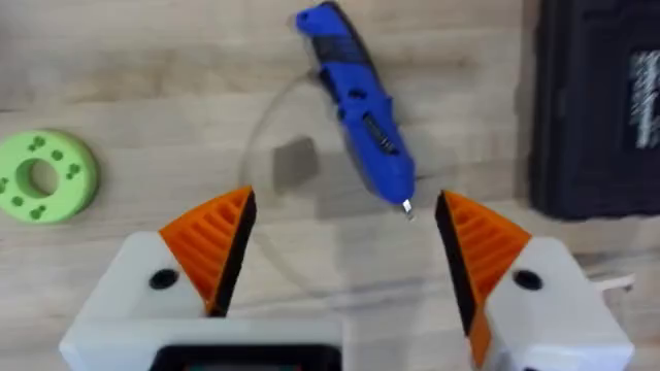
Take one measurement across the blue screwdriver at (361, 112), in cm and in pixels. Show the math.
Real size: about 5.2 cm
Opposite edges: (342, 121), (390, 99)
Apparent size = sqrt((390 - 342)^2 + (121 - 99)^2) = 53 px
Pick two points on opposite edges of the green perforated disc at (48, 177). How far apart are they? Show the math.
Real size: about 8.7 cm
Opposite edges: (48, 130), (48, 222)
Apparent size = 222 - 130 = 92 px
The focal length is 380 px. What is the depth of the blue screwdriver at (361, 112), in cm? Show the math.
Distance = focal length * real size / apparent size = 380 * 5.2 / 53 = 37.3 cm
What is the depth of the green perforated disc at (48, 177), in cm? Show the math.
Distance = focal length * real size / apparent size = 380 * 8.7 / 92 = 35.9 cm
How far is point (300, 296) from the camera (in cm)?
41.6
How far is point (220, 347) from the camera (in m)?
0.110
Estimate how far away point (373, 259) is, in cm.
42.0
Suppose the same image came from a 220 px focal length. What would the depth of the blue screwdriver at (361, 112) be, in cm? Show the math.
Distance = focal length * real size / apparent size = 220 * 5.2 / 53 = 21.6 cm
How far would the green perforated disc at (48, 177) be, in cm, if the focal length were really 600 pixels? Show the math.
Distance = focal length * real size / apparent size = 600 * 8.7 / 92 = 56.7 cm
